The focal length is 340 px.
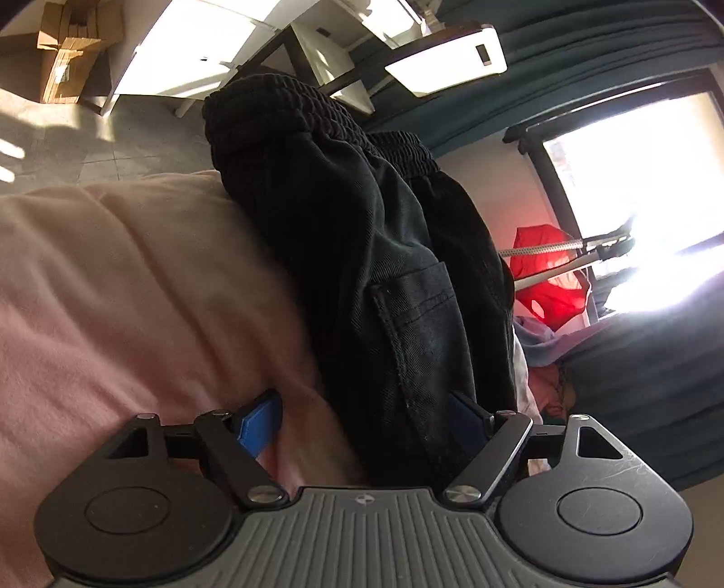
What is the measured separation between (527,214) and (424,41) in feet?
3.229

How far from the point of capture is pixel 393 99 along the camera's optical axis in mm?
1323

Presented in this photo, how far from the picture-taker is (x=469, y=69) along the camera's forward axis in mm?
865

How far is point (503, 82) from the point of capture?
1157mm

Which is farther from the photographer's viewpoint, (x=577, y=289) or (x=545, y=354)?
(x=545, y=354)

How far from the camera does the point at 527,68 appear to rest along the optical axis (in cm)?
108.5

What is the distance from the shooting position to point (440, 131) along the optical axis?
1.353 meters

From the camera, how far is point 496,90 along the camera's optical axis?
46.63 inches

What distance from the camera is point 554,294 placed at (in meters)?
1.162

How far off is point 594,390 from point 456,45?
5.408ft

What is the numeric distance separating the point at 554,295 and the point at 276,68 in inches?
64.05

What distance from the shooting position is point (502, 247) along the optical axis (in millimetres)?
1517

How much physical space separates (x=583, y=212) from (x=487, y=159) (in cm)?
56.8

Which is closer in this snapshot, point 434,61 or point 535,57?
point 434,61

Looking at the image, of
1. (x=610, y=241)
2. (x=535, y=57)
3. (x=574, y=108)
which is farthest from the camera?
(x=574, y=108)

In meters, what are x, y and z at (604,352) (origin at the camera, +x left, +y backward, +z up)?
(-1.062, -1.226, -0.166)

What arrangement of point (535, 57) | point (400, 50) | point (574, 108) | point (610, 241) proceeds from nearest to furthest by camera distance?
1. point (400, 50)
2. point (610, 241)
3. point (535, 57)
4. point (574, 108)

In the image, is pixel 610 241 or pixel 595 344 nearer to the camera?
pixel 610 241

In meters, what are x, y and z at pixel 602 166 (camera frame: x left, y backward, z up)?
(-1.191, -1.263, 0.747)

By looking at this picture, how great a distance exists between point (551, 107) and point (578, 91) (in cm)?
17.0

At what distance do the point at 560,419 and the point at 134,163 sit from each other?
1825 millimetres

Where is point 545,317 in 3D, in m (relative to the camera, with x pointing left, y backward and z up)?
(-0.708, -1.200, -0.010)

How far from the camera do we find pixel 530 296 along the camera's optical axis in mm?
1215
